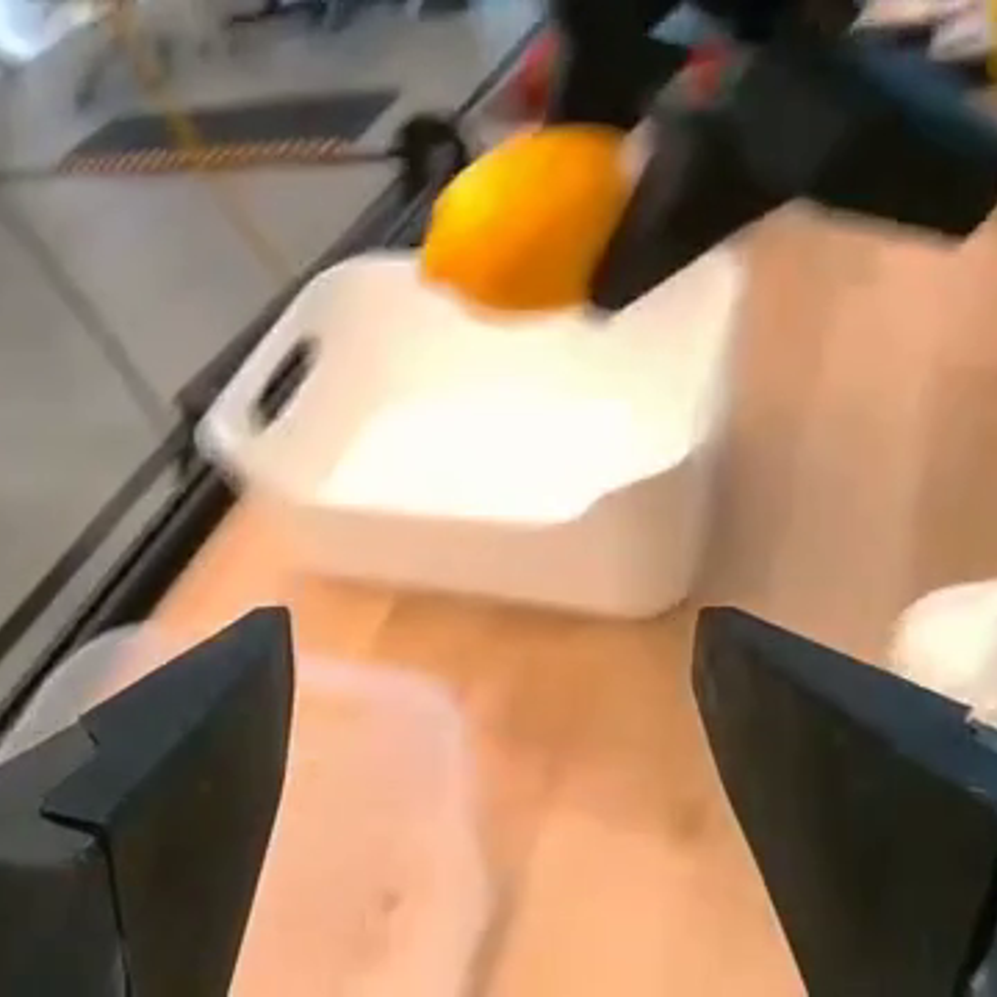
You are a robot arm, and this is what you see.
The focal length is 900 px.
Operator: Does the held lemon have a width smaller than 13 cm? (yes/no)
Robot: yes
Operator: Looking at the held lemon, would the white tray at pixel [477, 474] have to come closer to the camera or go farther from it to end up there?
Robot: closer
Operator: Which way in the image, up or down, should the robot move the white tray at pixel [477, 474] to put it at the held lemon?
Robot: up
